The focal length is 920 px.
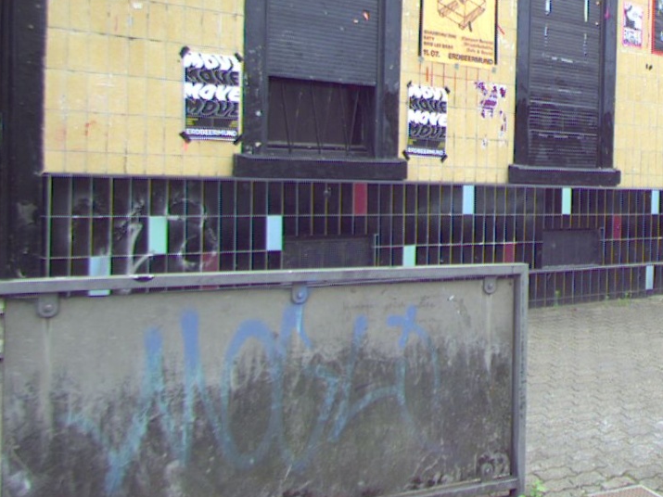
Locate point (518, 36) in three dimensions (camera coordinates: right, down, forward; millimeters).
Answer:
(1733, -1906, 8376)

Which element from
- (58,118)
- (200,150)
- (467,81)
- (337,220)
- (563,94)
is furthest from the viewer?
(563,94)

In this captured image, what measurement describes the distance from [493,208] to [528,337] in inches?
59.9

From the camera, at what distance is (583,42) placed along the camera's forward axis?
29.1 ft

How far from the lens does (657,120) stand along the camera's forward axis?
948cm

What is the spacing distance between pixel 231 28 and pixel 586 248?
13.8ft

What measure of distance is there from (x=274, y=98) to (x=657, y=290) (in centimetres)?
466

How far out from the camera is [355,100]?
776 centimetres

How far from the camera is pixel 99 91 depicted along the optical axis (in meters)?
6.54

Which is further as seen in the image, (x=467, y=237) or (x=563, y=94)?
(x=563, y=94)

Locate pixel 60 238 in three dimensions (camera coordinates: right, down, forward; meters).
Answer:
(-1.66, -0.07, 6.32)

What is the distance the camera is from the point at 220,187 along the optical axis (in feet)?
22.5

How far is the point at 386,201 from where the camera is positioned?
7592 millimetres

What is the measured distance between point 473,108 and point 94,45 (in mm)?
3232

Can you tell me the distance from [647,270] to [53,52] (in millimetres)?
6034

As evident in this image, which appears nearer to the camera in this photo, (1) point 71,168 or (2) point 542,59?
(1) point 71,168

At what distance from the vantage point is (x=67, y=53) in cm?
638

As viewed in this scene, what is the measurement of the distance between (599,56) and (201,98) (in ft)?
13.8

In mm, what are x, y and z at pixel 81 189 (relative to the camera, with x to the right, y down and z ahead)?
(-1559, -371, 6379)

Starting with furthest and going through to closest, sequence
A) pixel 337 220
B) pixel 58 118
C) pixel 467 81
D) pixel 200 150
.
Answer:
pixel 467 81
pixel 337 220
pixel 200 150
pixel 58 118

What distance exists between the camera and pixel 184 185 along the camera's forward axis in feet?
22.0

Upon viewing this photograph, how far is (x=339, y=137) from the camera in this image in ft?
25.2

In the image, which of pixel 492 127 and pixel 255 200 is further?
pixel 492 127
